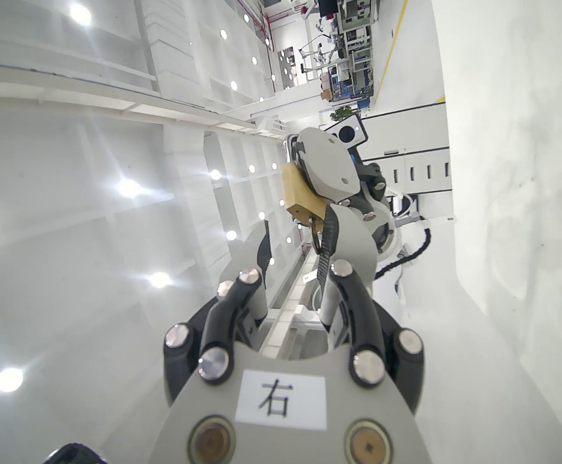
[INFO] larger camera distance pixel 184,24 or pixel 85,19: Pixel 184,24
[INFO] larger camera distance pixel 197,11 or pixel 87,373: Pixel 197,11
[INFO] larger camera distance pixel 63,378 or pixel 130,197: Pixel 130,197
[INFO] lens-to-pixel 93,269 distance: 3.23m
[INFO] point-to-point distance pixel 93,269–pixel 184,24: 5.74m
